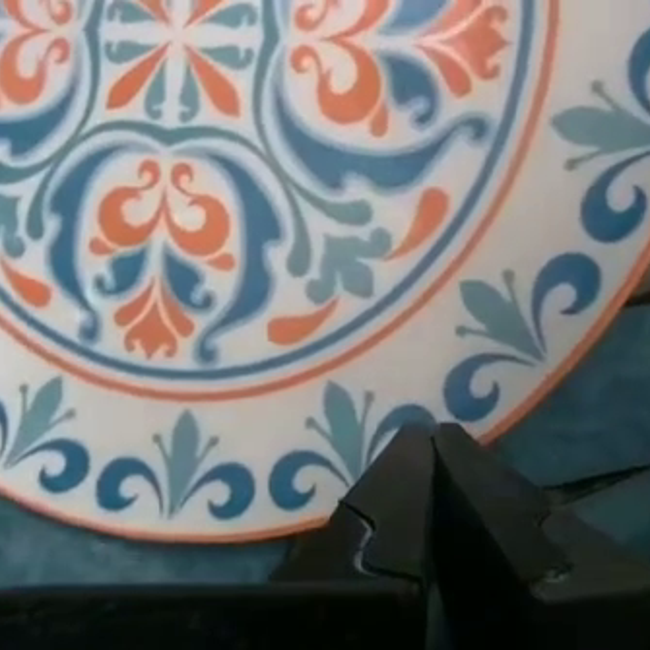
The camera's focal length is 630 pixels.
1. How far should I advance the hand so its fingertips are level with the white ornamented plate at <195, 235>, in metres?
0.042m
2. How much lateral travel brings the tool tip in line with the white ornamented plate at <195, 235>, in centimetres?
left by 5.3cm
